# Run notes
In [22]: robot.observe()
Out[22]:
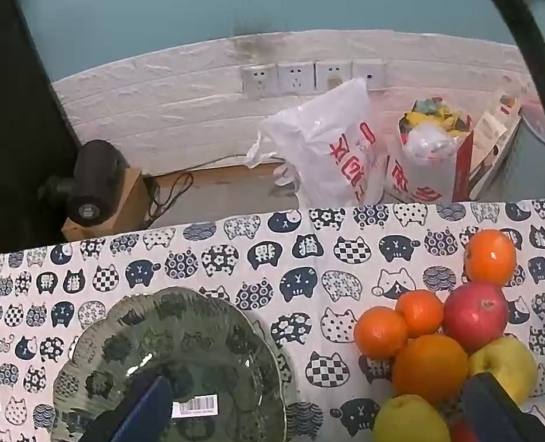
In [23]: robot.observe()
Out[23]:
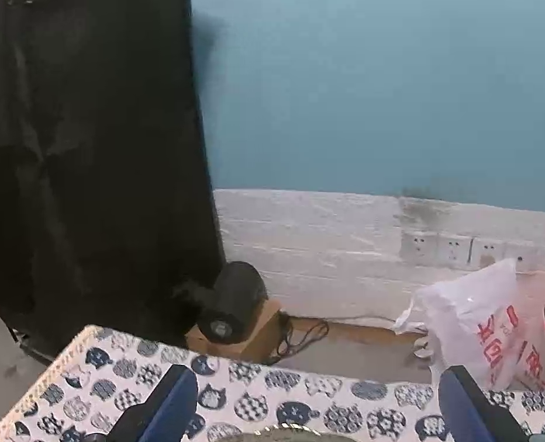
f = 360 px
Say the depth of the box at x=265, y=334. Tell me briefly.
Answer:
923 mm, roughly.
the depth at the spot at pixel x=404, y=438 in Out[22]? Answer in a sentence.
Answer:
I'd say 207 mm.
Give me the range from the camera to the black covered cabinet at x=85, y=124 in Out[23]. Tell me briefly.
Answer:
Maybe 572 mm.
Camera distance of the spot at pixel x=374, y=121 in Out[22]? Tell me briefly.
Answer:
About 803 mm.
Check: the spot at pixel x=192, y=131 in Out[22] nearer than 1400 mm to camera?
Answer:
Yes
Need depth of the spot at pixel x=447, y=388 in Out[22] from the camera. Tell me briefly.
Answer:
Around 244 mm.
